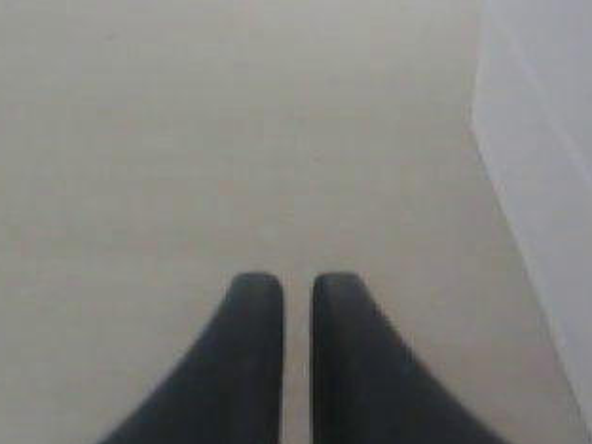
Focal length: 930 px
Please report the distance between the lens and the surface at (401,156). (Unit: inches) It's about 18.4 in away.
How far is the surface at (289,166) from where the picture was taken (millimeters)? About 462 mm from the camera.
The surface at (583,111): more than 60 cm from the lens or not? Nope.
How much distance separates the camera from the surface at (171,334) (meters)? About 0.371 m from the camera.
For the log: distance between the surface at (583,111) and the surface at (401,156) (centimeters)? 15.0 cm
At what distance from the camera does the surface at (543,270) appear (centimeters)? It's 37.5 cm away.
